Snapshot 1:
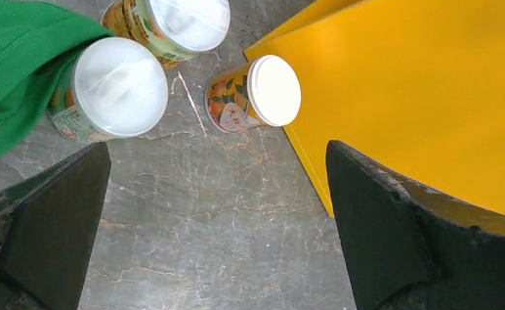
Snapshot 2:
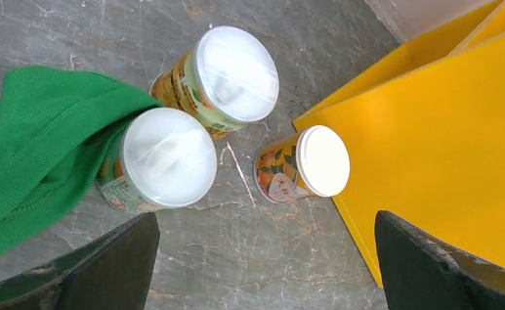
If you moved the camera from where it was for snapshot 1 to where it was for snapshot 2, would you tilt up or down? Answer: Up
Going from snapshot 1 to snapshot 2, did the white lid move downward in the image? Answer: Yes
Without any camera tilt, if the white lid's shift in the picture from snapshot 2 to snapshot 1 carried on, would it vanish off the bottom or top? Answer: Top
